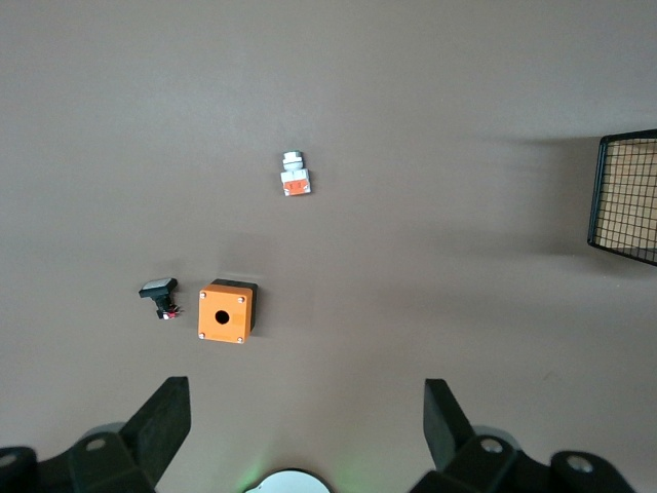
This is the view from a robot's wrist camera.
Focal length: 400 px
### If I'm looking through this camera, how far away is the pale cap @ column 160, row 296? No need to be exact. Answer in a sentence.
In this image, the depth of the pale cap @ column 160, row 296 is roughly 25 inches.

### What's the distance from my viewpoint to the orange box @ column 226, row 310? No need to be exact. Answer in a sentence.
Seen from the camera, the orange box @ column 226, row 310 lies at a depth of 23 inches.

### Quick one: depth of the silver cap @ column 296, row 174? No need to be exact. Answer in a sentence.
The silver cap @ column 296, row 174 sits 23 inches from the camera.

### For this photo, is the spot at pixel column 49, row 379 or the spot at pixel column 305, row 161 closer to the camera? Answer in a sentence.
Measured from the camera, the closer of the spot at pixel column 49, row 379 and the spot at pixel column 305, row 161 is the spot at pixel column 305, row 161.

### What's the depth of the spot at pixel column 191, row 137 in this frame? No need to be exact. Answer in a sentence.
Seen from the camera, the spot at pixel column 191, row 137 lies at a depth of 24 inches.

